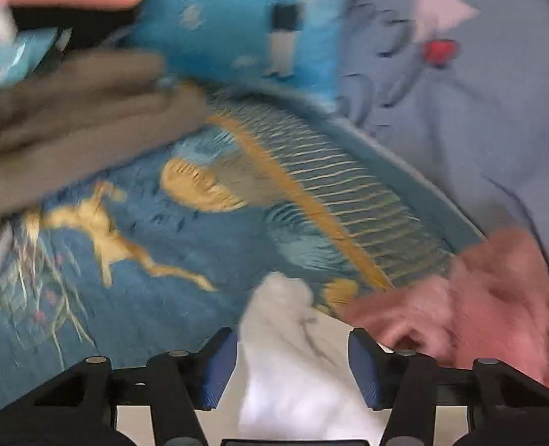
> Give me the direct distance from the surface at (185, 29) to the pink garment at (522, 302). In inches, please. Format: JSON
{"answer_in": 20.4}
> what depth is the pink garment at (522, 302) at
In inches, please. Format: JSON
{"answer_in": 9.1}
> Is the surface at (52, 145) further away from the camera than the surface at (150, 15)? Format: JSON
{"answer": false}
> depth check: the surface at (112, 139) vs the surface at (293, 127), which is farther
Format: JSON
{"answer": "surface at (293, 127)"}
> Checking: how far is the surface at (185, 29) from my camera right now? In inches, please. Format: JSON
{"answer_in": 18.6}
> what is distance between the surface at (52, 145) and the surface at (6, 152)
In inches, please. Format: JSON
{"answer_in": 2.0}
> Estimate the true distance between the surface at (112, 139) and the surface at (150, 15). In inches, please. Format: JSON
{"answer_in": 9.5}
